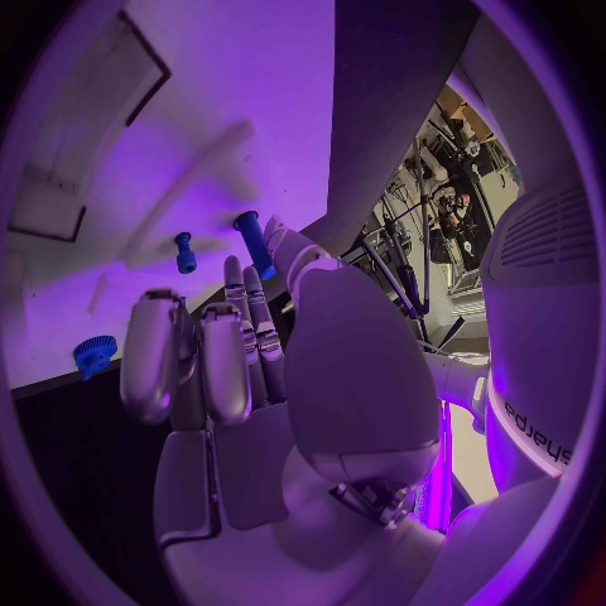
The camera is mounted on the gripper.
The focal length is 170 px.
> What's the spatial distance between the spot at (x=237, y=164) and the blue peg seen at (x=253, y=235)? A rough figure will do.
2 inches
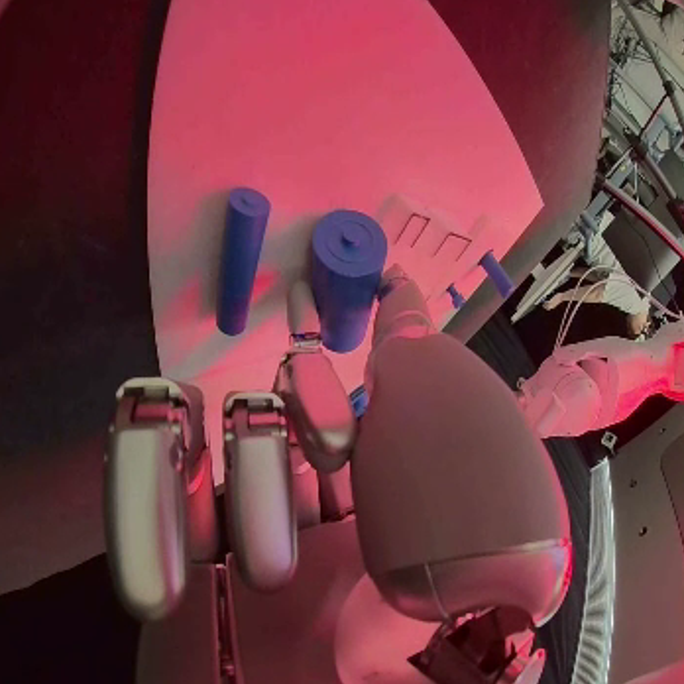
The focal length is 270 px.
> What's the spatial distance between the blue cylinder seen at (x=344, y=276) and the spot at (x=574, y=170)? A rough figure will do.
16 inches
